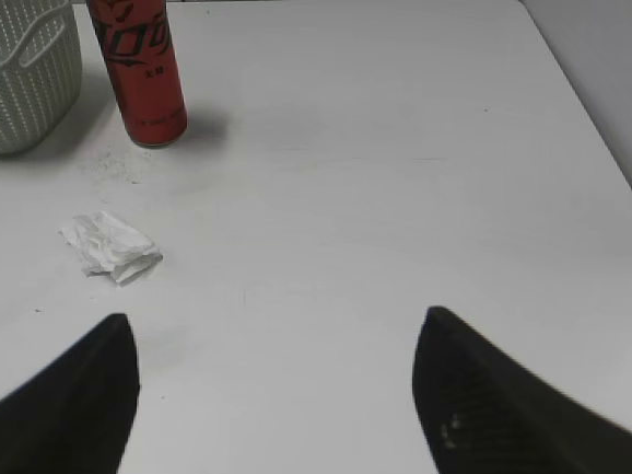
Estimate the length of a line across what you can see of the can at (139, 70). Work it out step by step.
Actual size ≈ 5.1 cm
Edges: (109, 76), (176, 63)
Apparent size = √((176 - 109)² + (76 - 63)²) = 68 px
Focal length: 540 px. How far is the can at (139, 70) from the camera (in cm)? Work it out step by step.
Distance = focal length · actual size / apparent size = 540 · 5.1 / 68 = 40.5 cm
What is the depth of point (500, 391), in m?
0.085
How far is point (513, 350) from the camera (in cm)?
33.3
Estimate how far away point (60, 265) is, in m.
0.383
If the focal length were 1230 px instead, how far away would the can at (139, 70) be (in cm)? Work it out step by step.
Distance = focal length · actual size / apparent size = 1230 · 5.1 / 68 = 92.2 cm
